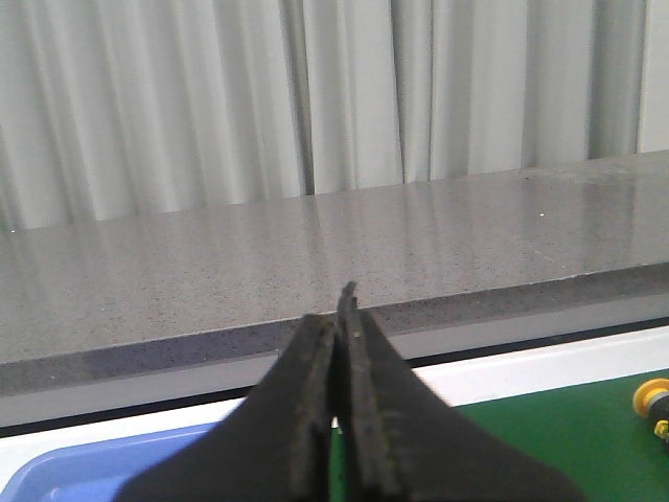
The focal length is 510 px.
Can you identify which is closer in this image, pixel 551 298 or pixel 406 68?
pixel 551 298

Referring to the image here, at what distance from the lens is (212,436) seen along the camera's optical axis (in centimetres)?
7.1

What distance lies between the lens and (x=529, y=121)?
1.253m

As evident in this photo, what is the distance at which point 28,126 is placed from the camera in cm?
109.9

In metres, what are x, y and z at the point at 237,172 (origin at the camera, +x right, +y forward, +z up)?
(-0.225, 1.179, 0.128)

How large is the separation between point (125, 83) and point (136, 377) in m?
0.727

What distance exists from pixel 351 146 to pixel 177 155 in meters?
0.400

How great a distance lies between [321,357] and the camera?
9.8 cm

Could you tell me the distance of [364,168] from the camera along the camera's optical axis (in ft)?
4.011

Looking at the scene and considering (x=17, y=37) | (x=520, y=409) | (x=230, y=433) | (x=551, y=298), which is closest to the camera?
(x=230, y=433)

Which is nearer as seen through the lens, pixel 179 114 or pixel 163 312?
pixel 163 312

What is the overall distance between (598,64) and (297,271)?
3.119ft

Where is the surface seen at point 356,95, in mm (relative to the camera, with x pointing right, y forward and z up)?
(49, 1163, 299)

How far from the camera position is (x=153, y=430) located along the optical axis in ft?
1.928

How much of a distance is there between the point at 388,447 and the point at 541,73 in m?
1.329

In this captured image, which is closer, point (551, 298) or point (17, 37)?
point (551, 298)

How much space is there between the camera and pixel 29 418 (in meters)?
0.608

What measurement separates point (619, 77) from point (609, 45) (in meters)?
0.081

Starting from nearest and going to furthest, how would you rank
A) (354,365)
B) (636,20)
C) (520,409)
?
1. (354,365)
2. (520,409)
3. (636,20)

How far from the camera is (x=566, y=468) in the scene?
0.391 metres

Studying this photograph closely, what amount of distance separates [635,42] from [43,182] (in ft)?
4.577

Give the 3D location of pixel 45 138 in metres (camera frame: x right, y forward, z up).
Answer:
(-0.631, 1.125, 0.194)

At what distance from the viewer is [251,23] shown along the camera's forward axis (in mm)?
1114
